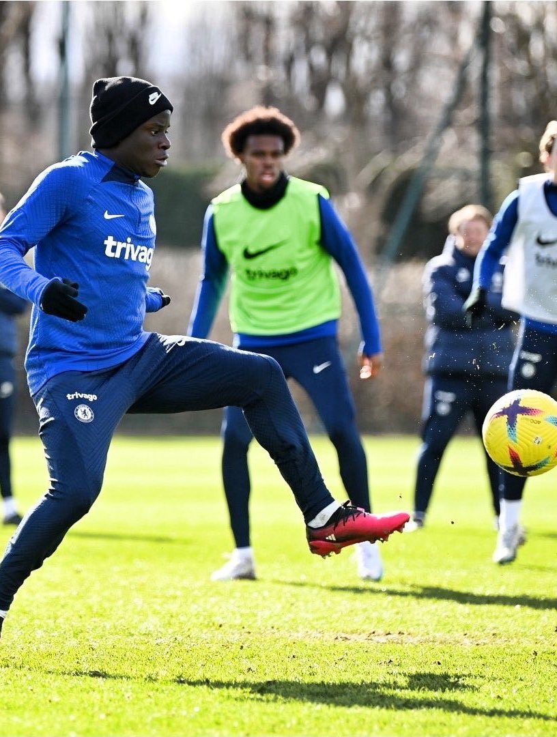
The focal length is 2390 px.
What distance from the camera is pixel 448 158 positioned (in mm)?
60094

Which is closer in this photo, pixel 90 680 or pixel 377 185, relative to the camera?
pixel 90 680

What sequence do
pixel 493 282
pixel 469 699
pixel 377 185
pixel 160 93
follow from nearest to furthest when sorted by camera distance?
pixel 469 699 < pixel 160 93 < pixel 493 282 < pixel 377 185

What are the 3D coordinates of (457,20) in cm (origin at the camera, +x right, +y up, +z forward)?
(463, 899, 6181)

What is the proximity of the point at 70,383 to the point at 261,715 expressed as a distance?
2.07m

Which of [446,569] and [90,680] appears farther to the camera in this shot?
[446,569]

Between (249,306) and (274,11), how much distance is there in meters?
63.0

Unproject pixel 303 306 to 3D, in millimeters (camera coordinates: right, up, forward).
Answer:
(142, 352, 13648)

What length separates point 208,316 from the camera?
14.1 meters

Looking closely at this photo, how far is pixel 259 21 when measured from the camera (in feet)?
256

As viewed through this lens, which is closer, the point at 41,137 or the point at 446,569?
the point at 446,569

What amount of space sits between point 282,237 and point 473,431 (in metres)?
37.9

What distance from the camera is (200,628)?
10687mm

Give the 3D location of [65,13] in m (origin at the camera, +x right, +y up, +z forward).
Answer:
(-3.71, 6.18, 41.62)

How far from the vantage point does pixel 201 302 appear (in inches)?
559

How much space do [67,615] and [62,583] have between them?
196 cm

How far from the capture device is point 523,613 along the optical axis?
11.4 metres

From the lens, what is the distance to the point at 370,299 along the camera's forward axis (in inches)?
534

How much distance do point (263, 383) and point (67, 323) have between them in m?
0.93

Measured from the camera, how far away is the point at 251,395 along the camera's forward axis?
9.91m

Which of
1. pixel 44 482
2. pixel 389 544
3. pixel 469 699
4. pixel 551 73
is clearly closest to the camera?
pixel 469 699

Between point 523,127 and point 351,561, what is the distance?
1555 inches

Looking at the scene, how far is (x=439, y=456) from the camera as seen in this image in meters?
17.9
